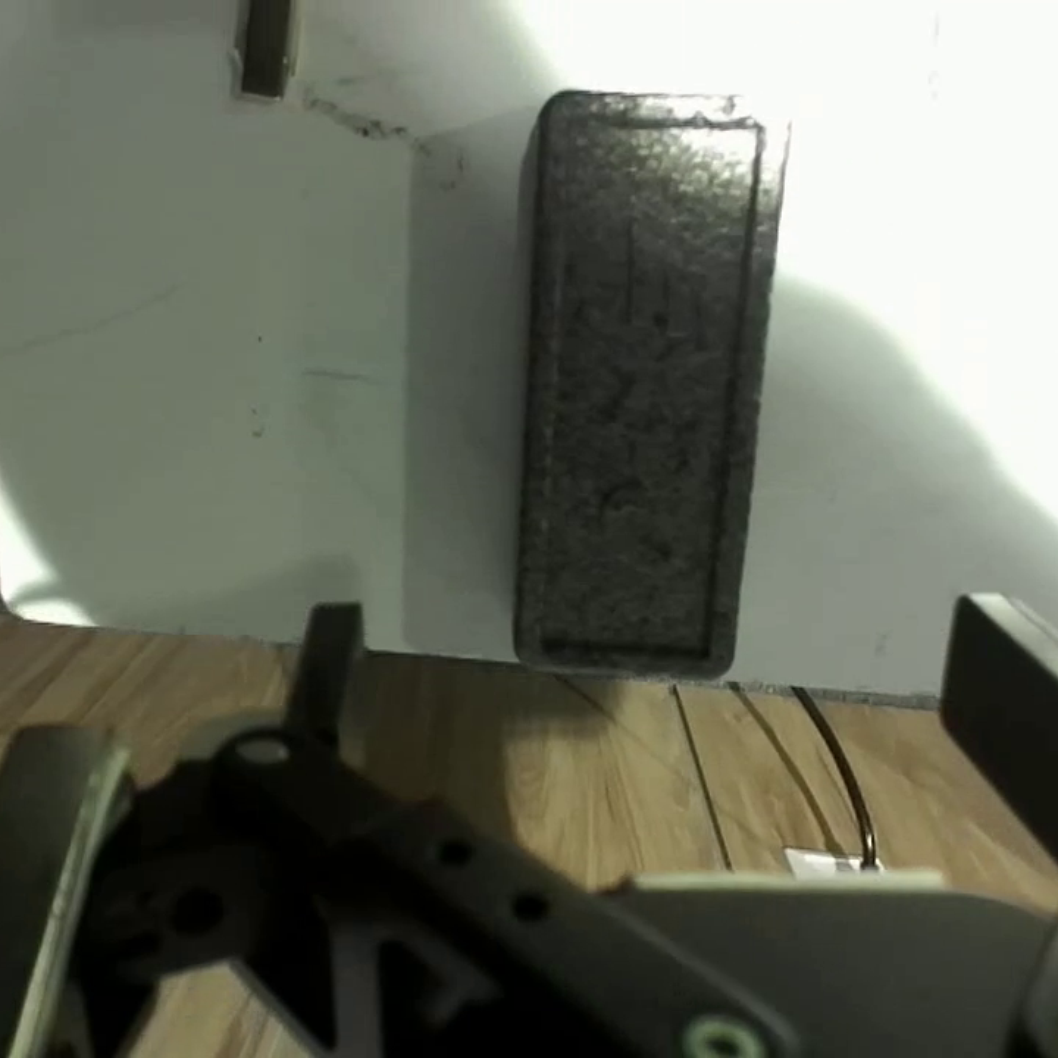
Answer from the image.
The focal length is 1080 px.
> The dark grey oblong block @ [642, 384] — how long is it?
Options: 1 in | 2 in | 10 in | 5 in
5 in
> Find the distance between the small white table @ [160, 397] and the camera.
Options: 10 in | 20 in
10 in
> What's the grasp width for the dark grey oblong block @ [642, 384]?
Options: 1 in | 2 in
2 in
